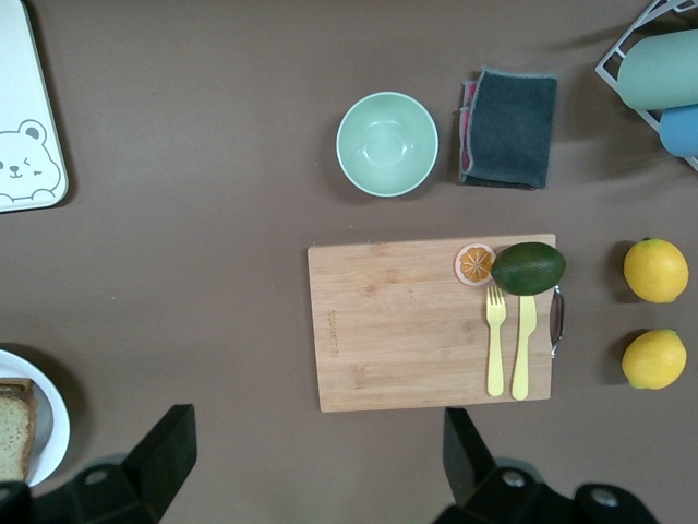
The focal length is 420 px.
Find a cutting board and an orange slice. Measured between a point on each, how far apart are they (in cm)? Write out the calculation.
Cutting board: at (400, 328), depth ≈ 58.0 cm
Orange slice: at (473, 261), depth ≈ 55.8 cm
Offset in the image plane ≈ 13.1 cm
Depth offset = 58.0 − 55.8 = 2.2 cm
Total distance = √(offset in the image plane² + depth offset²) = √(13.1² + 2.2²) = 13.3 cm
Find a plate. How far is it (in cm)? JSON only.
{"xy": [49, 448], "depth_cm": 60.3}
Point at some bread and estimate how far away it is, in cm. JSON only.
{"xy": [17, 403], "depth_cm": 56.7}
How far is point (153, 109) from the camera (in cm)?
54.5
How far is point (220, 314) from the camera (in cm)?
59.3
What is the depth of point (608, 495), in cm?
9.5
